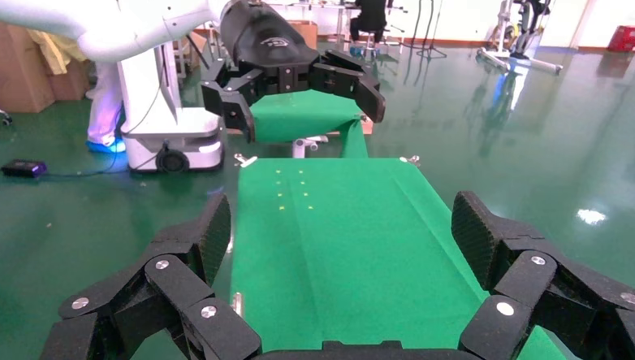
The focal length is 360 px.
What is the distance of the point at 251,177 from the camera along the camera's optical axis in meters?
1.094

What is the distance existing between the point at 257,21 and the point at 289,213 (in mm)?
643

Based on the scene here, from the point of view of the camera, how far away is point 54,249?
159.4cm

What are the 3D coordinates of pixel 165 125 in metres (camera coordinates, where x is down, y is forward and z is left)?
(-0.328, 2.139, 0.919)

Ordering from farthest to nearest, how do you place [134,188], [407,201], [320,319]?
[134,188]
[407,201]
[320,319]

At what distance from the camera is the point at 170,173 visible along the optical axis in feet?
7.144

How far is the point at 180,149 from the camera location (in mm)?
2194

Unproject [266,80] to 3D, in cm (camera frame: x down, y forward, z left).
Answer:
(-8.9, 31.7, 4.5)

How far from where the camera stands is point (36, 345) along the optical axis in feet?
3.971

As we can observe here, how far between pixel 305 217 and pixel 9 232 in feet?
5.331

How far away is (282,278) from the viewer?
2.467ft

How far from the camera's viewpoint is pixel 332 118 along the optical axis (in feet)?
5.325

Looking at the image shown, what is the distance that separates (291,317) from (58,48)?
3.431 meters

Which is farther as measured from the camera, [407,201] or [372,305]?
[407,201]

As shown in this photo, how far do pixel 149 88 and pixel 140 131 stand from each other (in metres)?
0.258

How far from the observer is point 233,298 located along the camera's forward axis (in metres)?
0.705

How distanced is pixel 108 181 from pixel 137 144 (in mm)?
278

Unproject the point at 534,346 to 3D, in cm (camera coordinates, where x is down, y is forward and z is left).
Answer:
(30.0, 62.7, -39.1)

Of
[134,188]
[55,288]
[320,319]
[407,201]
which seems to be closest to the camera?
[320,319]

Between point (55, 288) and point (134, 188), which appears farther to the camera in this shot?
point (134, 188)

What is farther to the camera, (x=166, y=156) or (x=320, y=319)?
(x=166, y=156)

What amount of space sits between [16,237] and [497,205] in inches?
98.61

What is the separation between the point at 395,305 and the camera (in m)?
0.707
